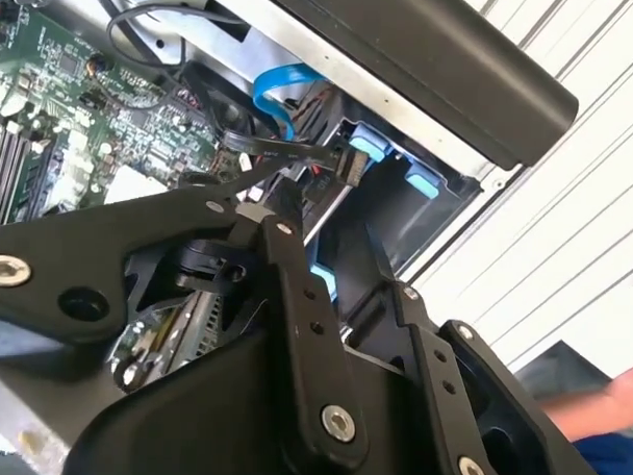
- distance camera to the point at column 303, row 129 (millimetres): 232
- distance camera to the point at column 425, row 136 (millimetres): 167
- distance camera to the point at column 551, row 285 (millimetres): 406
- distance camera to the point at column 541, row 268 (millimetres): 396
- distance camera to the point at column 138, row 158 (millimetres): 331
